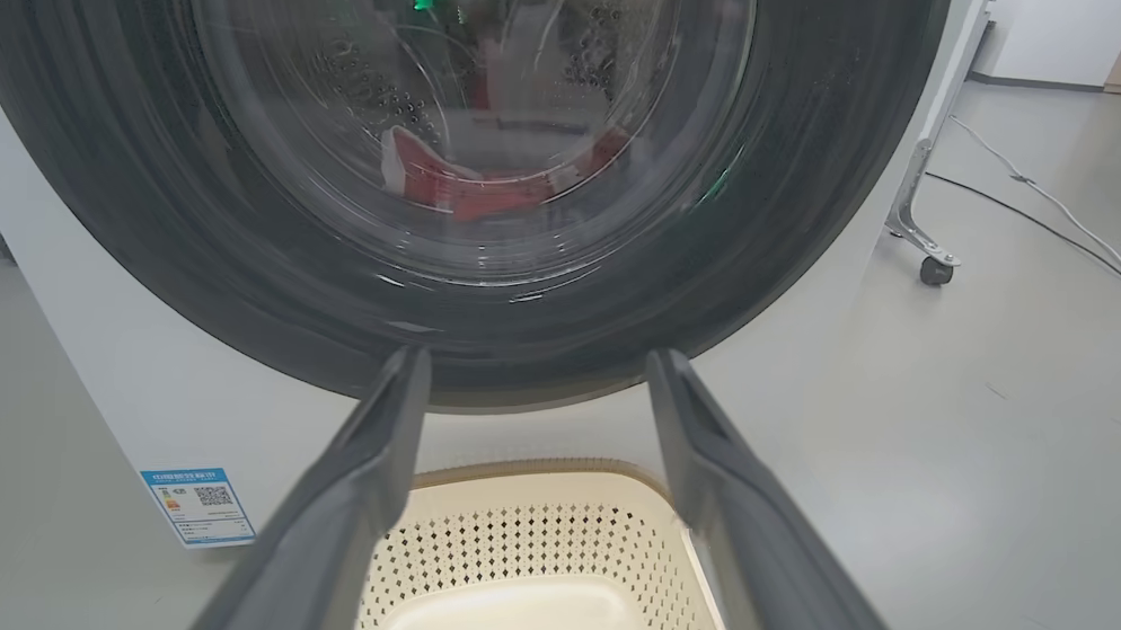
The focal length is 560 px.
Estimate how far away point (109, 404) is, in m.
0.38
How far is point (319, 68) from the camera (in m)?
0.32
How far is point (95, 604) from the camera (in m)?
0.44
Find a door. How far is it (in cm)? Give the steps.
Location: (843, 162)
Edges: (23, 143), (897, 143)
Size in pixels = 897 - 23 = 874 px
Actual size ≈ 43.3 cm
Depth = focal length * actual size / size in pixels = 560 * 43.3 / 874 = 27.7 cm
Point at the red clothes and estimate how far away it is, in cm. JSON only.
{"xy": [479, 196], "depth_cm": 38.9}
